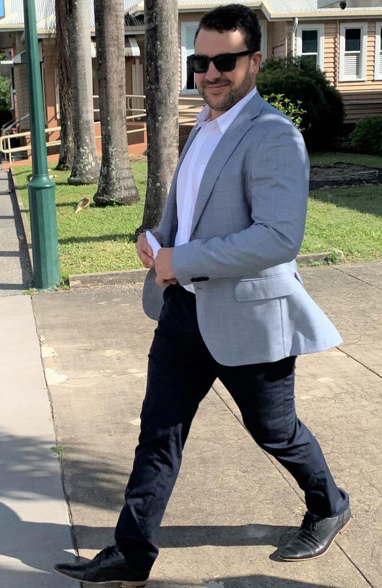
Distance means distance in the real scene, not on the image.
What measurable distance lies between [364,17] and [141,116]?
7.96 m

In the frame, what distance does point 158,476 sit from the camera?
282 centimetres

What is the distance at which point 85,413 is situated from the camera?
4699 mm

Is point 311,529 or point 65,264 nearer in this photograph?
point 311,529

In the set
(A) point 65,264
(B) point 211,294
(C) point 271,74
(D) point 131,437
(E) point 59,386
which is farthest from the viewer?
(C) point 271,74

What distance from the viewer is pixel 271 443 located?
2.82m

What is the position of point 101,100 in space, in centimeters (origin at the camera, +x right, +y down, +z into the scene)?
(-150, -327, 1283)

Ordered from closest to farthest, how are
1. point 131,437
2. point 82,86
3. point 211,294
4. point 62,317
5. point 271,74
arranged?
point 211,294 < point 131,437 < point 62,317 < point 82,86 < point 271,74

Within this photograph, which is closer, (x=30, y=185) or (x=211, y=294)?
(x=211, y=294)

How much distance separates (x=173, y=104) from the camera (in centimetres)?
919

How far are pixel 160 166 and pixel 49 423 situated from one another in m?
5.38

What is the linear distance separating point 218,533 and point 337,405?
1.60 m

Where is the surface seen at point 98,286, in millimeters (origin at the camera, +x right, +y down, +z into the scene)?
(-972, -83, 7977)

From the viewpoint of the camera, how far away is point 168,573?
10.0 ft

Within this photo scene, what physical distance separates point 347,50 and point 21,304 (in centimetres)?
2119

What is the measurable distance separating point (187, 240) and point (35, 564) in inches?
59.3

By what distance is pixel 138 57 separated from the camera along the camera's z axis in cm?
2647

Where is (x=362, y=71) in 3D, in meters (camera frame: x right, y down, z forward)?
(5.74, -7.45, 25.44)

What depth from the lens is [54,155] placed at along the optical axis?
24688 millimetres

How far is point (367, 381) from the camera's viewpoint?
200 inches

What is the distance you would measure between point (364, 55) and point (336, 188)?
41.9 feet

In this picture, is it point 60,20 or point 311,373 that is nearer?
point 311,373

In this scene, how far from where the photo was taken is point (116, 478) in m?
3.85
